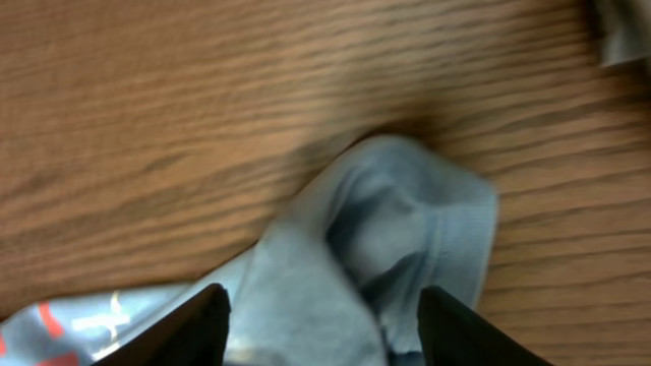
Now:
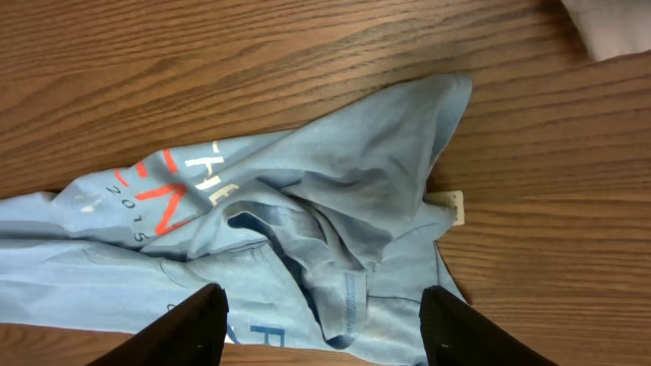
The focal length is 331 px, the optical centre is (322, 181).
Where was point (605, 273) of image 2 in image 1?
out of view
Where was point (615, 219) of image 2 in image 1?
out of view
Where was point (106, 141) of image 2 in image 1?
out of view
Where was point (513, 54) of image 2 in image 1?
[572, 173]
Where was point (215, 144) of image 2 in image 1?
[115, 298]
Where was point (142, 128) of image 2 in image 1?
[15, 267]
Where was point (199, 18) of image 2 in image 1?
[87, 118]
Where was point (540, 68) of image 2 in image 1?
[619, 195]
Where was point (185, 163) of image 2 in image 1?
[73, 323]
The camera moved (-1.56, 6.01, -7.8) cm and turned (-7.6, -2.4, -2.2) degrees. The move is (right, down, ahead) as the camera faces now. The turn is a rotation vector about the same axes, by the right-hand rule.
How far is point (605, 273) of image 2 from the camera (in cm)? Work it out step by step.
In image 1: out of view, so can't triangulate
Depth ≈ 22.3 cm
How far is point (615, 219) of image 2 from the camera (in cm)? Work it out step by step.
In image 1: out of view, so can't triangulate
Depth ≈ 20.9 cm
